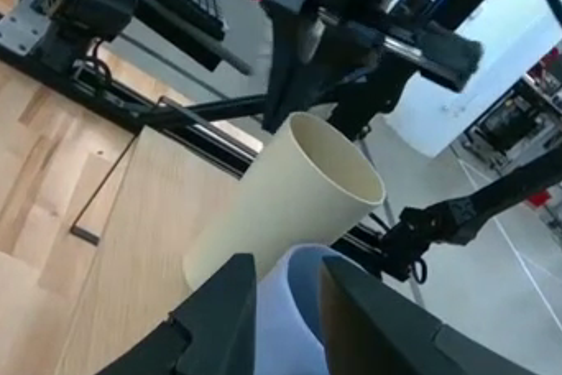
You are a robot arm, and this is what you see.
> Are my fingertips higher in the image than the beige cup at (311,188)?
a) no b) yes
a) no
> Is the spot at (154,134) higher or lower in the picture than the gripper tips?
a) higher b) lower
a) higher
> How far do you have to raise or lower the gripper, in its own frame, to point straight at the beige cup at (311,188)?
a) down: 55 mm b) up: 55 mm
a) down: 55 mm
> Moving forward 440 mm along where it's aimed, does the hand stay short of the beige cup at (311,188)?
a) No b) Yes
a) No
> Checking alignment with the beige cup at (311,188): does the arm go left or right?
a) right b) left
a) right
